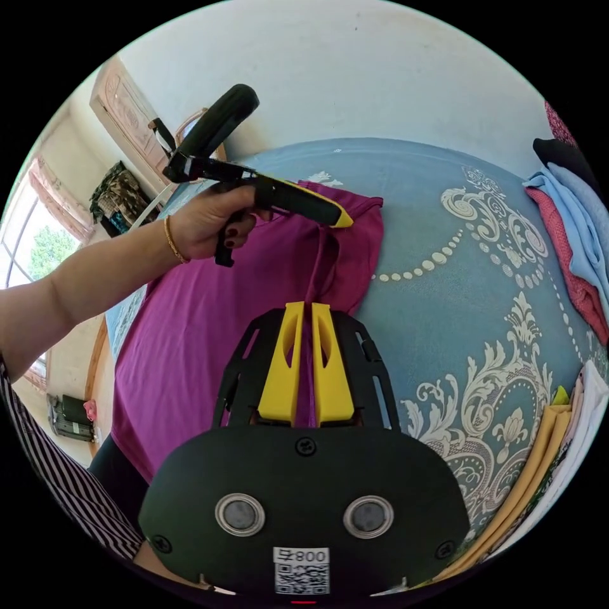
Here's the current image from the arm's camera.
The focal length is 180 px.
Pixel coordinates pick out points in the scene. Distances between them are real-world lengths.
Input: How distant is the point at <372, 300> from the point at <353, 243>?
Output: About 0.083 m
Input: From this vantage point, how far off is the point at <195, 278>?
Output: About 0.334 m
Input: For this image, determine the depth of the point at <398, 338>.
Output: About 0.173 m
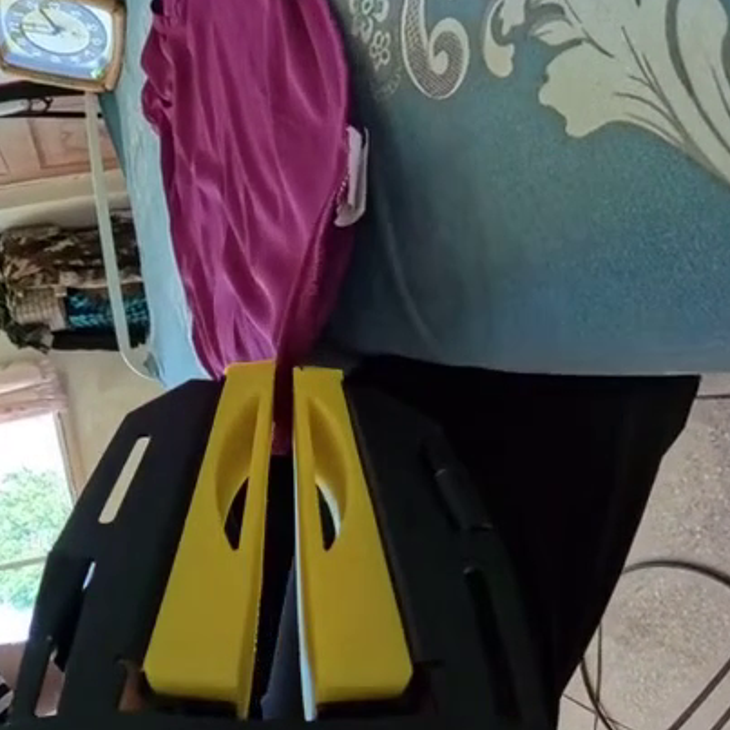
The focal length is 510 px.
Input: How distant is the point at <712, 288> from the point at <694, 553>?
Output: About 0.878 m
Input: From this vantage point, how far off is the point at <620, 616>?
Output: About 0.955 m
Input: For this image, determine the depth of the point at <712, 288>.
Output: About 0.148 m
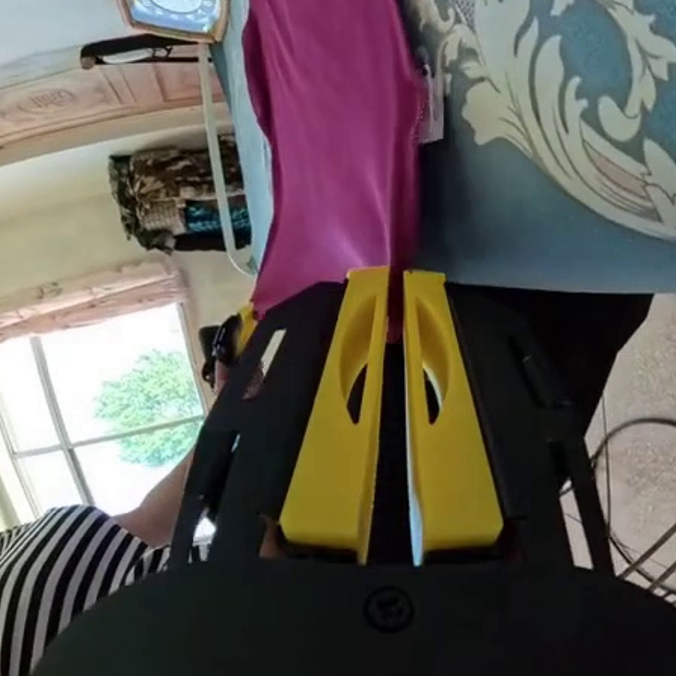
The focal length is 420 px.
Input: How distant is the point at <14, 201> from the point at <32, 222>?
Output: About 0.366 m
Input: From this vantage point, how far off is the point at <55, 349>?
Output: About 3.620 m
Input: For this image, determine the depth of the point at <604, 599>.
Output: About 0.045 m
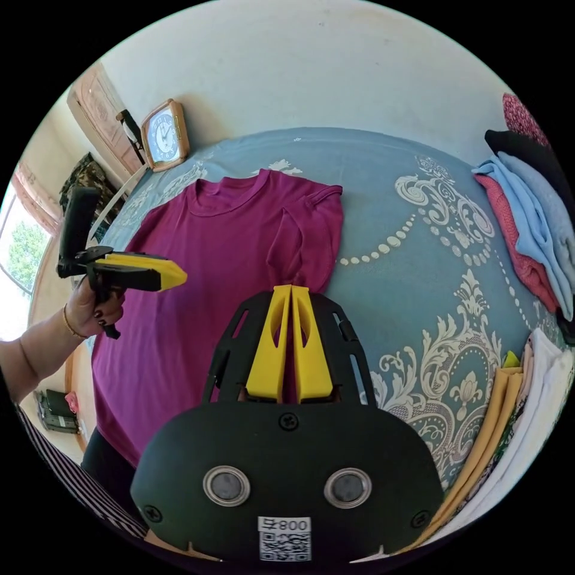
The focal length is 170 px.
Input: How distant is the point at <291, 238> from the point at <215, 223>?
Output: About 0.171 m
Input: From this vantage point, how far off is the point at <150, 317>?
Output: About 0.260 m
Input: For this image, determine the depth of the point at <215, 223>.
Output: About 0.303 m
